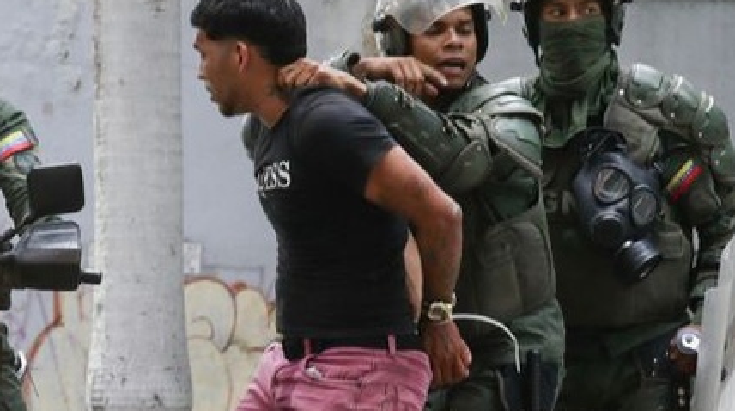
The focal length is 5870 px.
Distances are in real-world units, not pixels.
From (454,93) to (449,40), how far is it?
18 cm

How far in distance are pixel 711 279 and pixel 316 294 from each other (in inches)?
97.5

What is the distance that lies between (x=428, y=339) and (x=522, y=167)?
709 mm

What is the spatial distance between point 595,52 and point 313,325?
7.81 ft

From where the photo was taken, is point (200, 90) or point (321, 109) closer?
point (321, 109)

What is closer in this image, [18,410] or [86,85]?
[18,410]

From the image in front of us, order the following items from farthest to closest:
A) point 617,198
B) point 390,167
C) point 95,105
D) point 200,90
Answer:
point 200,90
point 95,105
point 617,198
point 390,167

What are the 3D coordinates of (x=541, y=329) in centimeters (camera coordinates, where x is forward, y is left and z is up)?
(1386, -41, -29)

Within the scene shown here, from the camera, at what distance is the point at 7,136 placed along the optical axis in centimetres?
1399

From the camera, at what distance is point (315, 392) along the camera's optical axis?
491 inches

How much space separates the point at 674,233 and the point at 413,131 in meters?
1.90

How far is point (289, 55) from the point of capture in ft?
41.3

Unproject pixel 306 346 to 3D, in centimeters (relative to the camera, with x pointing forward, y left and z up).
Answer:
(1263, 13, -30)

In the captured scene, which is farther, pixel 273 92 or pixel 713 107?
pixel 713 107

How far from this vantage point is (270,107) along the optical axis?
12.6m

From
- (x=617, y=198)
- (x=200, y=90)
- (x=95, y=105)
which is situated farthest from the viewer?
(x=200, y=90)

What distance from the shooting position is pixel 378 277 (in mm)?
12579

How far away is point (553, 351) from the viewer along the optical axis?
45.4 ft

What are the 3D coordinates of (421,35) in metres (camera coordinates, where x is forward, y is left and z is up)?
(13.86, -0.13, 0.40)

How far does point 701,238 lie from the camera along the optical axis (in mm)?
15094

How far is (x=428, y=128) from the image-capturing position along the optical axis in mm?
13142

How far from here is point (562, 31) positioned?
1478cm

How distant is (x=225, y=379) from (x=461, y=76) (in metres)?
14.5
